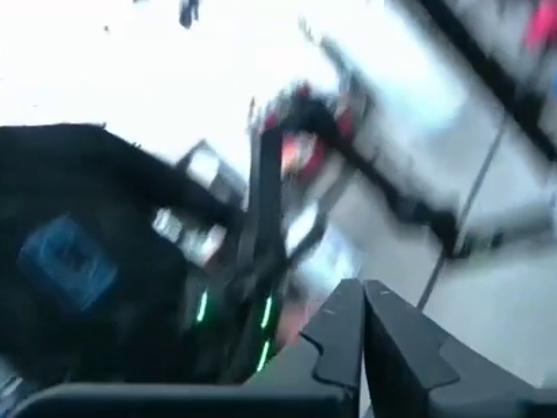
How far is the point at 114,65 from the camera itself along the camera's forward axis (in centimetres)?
351.5

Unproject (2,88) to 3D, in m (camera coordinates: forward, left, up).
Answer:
(3.250, 1.903, 0.831)

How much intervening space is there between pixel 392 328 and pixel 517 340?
1845mm

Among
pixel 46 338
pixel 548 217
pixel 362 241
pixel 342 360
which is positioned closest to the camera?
pixel 342 360

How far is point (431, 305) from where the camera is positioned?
2.26 metres

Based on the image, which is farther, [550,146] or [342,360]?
[550,146]

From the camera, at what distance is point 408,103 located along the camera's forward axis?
3798 millimetres

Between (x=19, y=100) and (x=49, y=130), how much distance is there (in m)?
2.90

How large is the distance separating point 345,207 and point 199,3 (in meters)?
2.13

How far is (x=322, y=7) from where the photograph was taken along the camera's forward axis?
3.74 meters

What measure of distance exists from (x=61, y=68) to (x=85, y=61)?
175 mm

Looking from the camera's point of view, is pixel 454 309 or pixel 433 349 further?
pixel 454 309

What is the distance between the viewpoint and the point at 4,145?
2.530ft

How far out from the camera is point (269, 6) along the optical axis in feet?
12.51

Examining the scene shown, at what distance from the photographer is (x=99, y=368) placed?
2.339 feet

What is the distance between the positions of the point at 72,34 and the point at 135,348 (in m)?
3.38

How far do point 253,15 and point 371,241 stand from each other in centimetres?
215.5

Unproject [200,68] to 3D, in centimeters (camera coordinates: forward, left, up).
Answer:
(367.9, 61.8, 113.9)

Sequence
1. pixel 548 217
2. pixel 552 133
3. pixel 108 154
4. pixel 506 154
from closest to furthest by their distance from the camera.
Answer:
pixel 552 133 → pixel 548 217 → pixel 108 154 → pixel 506 154

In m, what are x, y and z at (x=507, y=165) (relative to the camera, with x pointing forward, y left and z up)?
(2.734, -1.492, 0.282)

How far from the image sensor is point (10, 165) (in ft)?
2.50

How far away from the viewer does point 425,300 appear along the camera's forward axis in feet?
7.65
